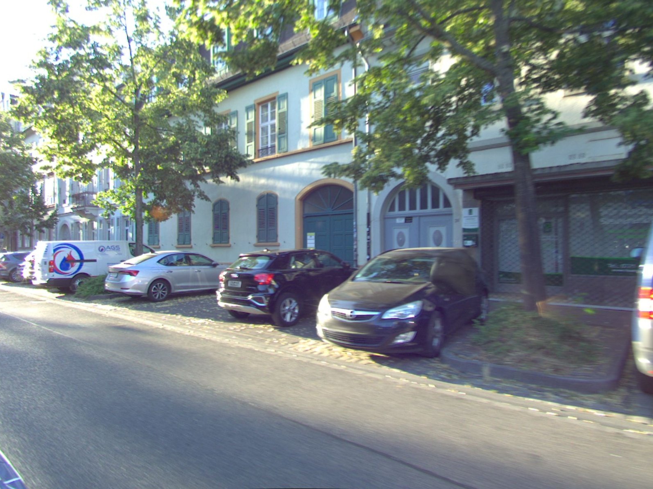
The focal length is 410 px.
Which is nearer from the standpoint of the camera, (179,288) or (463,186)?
(463,186)

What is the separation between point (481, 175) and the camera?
11.6 metres

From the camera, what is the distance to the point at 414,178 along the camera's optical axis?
31.1 feet

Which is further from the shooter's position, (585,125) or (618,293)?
(618,293)

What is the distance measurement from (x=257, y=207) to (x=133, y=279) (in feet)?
23.5

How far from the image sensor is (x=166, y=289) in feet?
38.8

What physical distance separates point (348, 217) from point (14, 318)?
1023 centimetres

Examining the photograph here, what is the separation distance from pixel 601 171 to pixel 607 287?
2786mm

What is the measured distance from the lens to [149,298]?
11.5 metres

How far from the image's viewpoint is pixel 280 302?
774 centimetres

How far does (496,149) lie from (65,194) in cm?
3337

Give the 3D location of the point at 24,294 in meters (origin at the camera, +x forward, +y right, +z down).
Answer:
(14.56, -11.29, 1.82)

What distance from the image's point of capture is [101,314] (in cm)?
1003

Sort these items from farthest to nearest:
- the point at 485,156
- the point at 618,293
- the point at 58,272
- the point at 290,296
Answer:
the point at 58,272
the point at 485,156
the point at 618,293
the point at 290,296

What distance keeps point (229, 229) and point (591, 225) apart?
1361 centimetres

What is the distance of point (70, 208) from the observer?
30787mm

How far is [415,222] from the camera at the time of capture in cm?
1312

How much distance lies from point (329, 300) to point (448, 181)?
19.0 feet

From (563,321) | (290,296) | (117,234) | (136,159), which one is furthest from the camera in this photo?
(117,234)

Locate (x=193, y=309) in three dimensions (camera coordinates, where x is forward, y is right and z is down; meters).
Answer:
(10.59, -3.53, 1.66)

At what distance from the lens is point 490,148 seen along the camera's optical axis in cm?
1146

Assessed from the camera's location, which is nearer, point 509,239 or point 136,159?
point 509,239

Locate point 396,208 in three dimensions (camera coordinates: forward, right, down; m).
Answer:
(14.66, 2.46, -1.26)
